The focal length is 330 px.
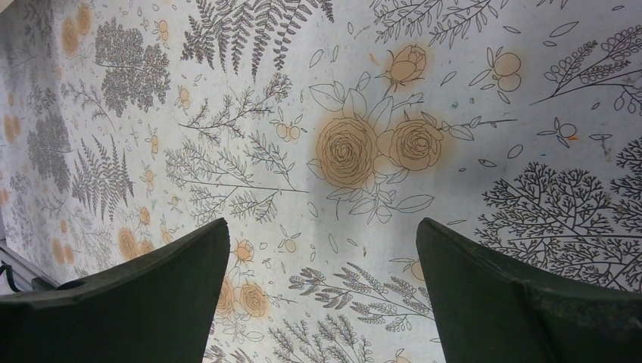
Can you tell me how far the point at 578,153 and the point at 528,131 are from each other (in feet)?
0.066

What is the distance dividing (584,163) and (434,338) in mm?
111

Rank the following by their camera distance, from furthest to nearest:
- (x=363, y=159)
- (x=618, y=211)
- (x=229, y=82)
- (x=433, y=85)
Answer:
(x=229, y=82), (x=363, y=159), (x=433, y=85), (x=618, y=211)

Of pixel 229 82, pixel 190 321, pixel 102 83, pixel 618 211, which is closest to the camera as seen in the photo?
pixel 190 321

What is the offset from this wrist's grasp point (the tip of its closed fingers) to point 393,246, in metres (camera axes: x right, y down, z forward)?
(0.039, 0.016, 0.031)

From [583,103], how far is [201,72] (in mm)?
235

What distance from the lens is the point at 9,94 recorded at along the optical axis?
48.8 centimetres

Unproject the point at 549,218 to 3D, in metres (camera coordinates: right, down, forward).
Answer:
(0.096, 0.014, 0.139)

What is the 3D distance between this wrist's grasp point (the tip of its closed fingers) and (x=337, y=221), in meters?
0.050

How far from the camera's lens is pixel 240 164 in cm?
23.7

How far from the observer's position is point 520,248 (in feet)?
0.480

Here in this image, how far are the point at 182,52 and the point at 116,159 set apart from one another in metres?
0.155

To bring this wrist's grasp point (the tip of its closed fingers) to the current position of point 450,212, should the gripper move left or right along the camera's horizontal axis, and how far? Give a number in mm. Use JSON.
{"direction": "right", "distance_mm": 63}

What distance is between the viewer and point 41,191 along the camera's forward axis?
0.475 meters

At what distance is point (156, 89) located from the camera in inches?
11.03

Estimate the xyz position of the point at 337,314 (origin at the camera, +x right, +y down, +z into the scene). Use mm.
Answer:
(8, 82, 208)

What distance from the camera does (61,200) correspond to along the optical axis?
0.435 metres

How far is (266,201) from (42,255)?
50.4 cm

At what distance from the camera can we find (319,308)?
8.51 inches

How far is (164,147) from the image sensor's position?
0.286 meters

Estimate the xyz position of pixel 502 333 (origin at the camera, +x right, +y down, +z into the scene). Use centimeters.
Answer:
(4.3, 3.6, 7.8)

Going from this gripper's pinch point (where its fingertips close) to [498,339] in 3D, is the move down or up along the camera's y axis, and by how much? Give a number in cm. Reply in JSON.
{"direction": "down", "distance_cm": 1.9}

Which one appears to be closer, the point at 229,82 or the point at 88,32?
the point at 229,82

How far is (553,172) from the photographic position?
0.136 metres

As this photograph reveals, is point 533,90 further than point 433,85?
No

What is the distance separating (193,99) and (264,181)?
3.69 inches

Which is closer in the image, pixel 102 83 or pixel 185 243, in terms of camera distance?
pixel 185 243
